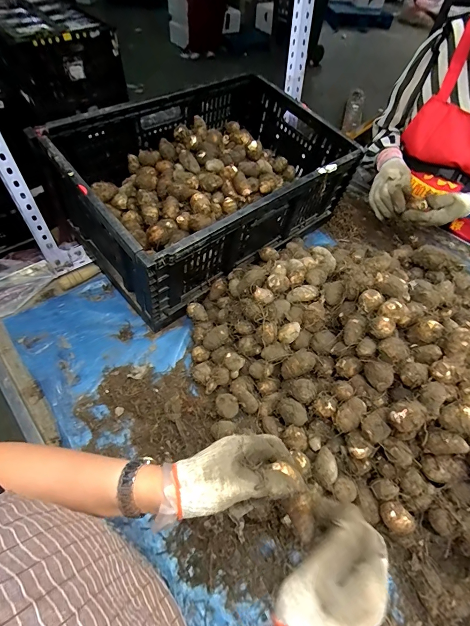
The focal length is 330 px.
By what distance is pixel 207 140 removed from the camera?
0.831 meters

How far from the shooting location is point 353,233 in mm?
874

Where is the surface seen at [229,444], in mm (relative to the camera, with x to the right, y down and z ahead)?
(-6, 140, 346)

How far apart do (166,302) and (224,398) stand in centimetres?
22.0

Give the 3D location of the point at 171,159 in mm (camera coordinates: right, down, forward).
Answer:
(-160, -388, 822)

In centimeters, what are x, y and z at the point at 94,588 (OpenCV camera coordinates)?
(-10.3, 20.2, 23.8)

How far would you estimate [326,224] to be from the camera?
907 mm

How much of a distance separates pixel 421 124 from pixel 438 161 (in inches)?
3.88

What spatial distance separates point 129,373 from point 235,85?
29.36 inches

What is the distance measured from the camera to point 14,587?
0.647 ft

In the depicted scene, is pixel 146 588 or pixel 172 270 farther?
pixel 172 270

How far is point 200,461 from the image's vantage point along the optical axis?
1.092ft

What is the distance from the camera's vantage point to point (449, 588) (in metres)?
0.428

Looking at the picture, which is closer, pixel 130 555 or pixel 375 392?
pixel 130 555

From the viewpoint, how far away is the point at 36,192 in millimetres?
1835

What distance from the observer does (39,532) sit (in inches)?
9.53

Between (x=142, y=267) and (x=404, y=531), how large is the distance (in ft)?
1.759

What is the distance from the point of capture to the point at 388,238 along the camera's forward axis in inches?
34.90

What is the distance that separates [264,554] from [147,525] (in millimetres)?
175

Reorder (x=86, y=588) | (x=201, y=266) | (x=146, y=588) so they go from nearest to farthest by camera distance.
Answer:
(x=86, y=588) < (x=146, y=588) < (x=201, y=266)

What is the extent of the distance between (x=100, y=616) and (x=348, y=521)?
20.1 centimetres

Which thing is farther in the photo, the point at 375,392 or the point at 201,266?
the point at 201,266

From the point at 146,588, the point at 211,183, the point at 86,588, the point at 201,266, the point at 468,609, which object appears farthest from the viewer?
the point at 211,183
